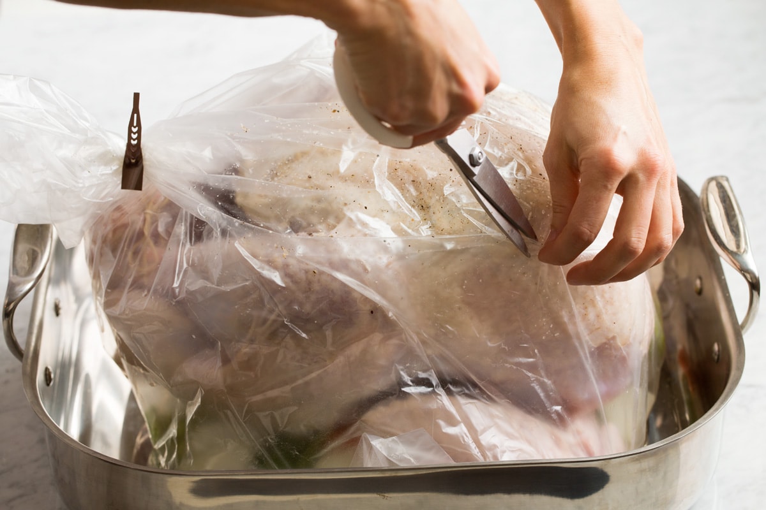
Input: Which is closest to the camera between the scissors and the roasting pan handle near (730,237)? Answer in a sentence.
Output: The scissors are in front.
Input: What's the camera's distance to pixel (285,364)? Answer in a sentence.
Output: Pixel (285,364) sits about 0.823m away.
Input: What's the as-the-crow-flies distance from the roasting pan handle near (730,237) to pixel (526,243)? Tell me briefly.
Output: About 0.189m, straight-line.
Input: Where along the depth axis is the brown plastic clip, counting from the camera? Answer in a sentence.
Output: I'd estimate 0.815m.
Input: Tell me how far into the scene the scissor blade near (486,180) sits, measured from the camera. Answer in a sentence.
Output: That's 0.775m.
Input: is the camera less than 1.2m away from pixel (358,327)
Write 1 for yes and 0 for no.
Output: 1
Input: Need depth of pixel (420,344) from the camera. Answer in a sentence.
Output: That's 0.819m.
